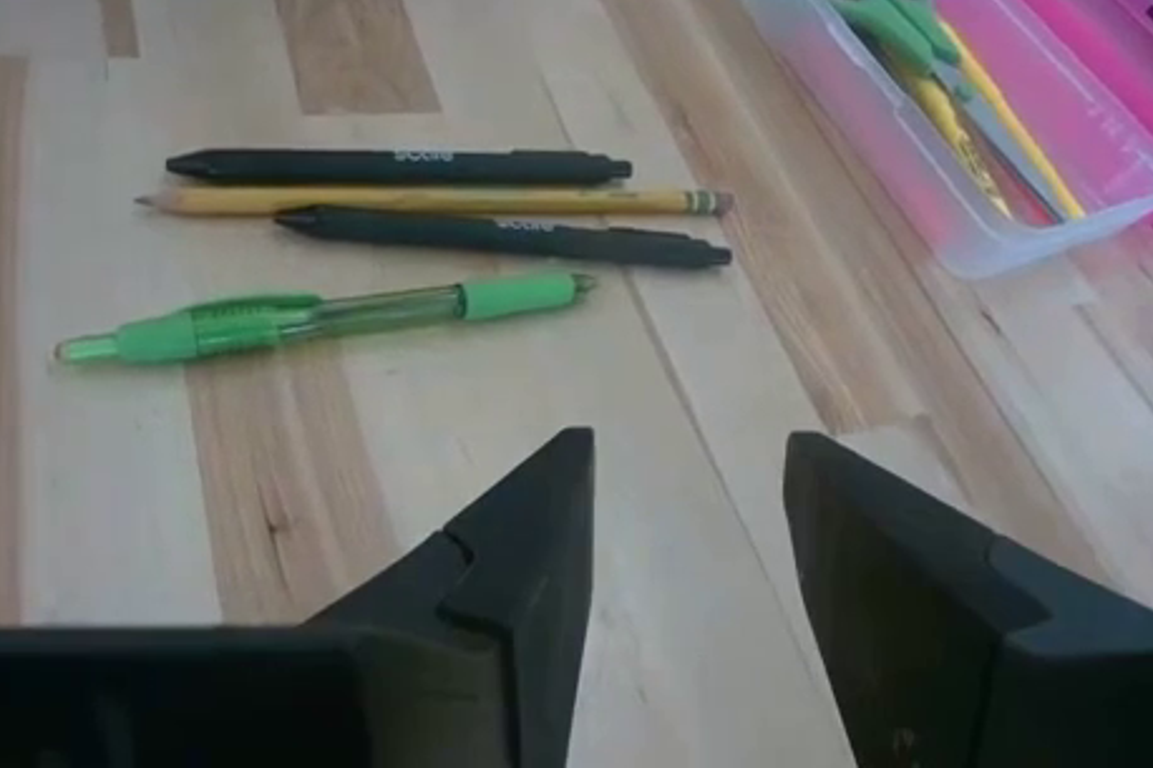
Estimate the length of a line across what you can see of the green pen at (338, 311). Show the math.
True size: about 14.3 cm
Edge pixels: (55, 351), (591, 277)
Apparent size = sqrt((591 - 55)^2 + (351 - 277)^2) = 541 px
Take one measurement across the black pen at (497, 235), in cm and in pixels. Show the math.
True size: about 14.6 cm
Edge pixels: (275, 218), (732, 254)
Apparent size = sqrt((732 - 275)^2 + (254 - 218)^2) = 458 px
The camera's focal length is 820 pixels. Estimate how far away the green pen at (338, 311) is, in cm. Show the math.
Distance = focal length * true size / apparent size = 820 * 14.3 / 541 = 21.7 cm
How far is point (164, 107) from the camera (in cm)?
24.6
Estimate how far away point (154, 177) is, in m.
0.232
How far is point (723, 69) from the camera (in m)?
0.355
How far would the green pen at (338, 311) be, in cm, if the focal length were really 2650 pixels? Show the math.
Distance = focal length * true size / apparent size = 2650 * 14.3 / 541 = 70.0 cm
